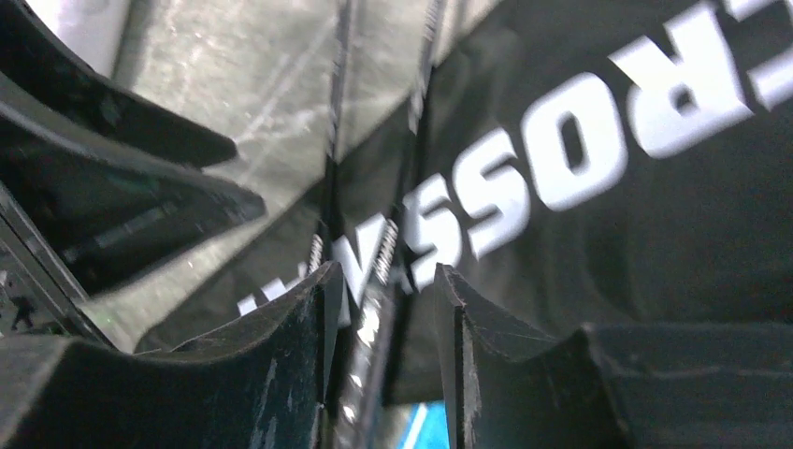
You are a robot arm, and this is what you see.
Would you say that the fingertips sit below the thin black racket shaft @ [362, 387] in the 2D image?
no
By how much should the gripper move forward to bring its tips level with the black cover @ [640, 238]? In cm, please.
2.8 cm
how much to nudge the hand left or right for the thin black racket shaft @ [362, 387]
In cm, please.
1.8 cm left
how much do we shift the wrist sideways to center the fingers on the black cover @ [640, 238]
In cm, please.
11.0 cm right
